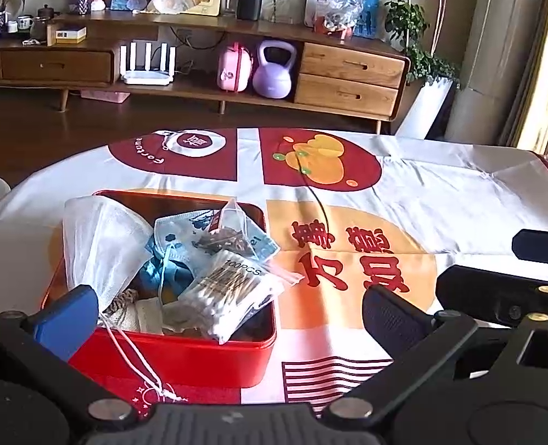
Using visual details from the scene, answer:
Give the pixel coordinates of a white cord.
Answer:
[139,358]

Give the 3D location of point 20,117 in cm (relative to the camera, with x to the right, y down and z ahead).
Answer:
(-121.0, -49.0, 165.5)

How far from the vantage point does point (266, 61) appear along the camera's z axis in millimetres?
1771

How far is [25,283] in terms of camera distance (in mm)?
358

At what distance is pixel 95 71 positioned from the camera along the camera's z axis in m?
1.64

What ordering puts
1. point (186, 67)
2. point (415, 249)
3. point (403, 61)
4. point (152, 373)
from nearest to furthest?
point (152, 373)
point (415, 249)
point (403, 61)
point (186, 67)

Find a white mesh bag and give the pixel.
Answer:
(104, 246)

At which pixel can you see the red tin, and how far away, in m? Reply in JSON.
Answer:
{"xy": [180, 358], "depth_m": 0.284}

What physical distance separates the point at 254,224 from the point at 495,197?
0.54 metres

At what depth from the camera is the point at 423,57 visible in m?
1.77

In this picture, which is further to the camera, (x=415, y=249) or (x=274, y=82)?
(x=274, y=82)

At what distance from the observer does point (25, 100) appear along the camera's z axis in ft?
5.87

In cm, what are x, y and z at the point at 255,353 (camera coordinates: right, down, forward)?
(-1.2, 9.6, 29.0)

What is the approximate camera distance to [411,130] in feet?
6.63

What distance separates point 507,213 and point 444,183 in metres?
0.13

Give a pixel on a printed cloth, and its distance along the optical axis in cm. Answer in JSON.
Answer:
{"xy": [427, 198], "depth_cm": 64.3}

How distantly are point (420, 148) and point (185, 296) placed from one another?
0.66 m

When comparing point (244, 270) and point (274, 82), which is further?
point (274, 82)

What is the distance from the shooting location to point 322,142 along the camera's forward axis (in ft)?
2.45

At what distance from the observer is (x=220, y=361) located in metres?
0.29

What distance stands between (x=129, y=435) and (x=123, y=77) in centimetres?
196.4
